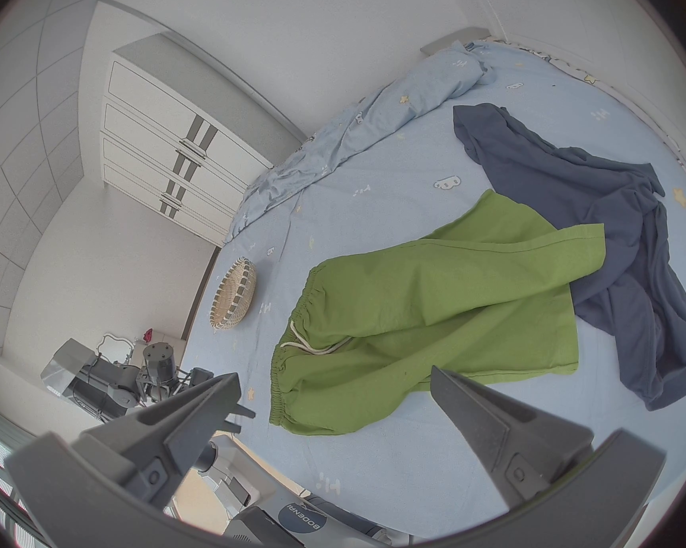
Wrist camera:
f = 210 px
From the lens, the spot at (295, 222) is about 69.4 cm away.
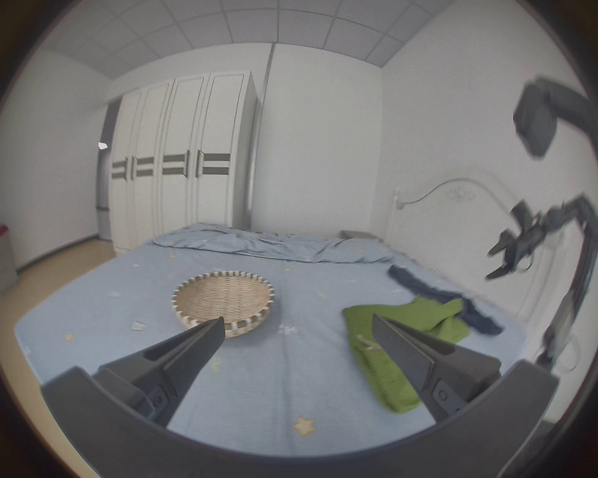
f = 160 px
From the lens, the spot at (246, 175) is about 167.5 cm away.
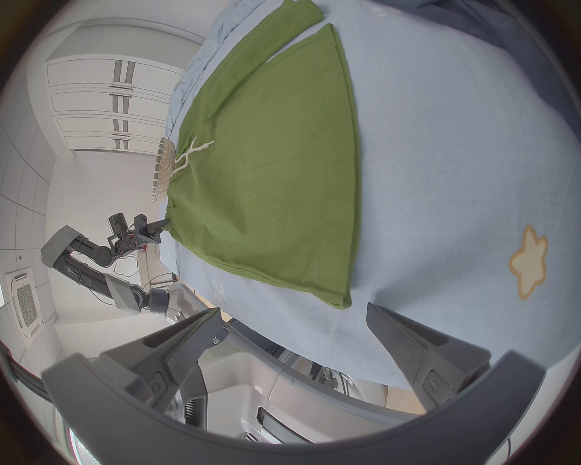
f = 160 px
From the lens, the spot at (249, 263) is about 16.3 cm away.
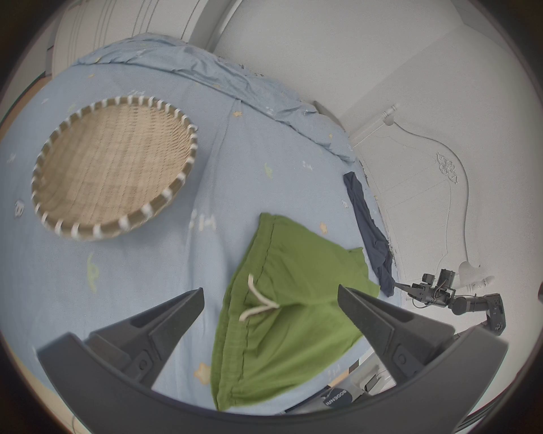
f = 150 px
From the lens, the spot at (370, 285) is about 39.9 cm away.
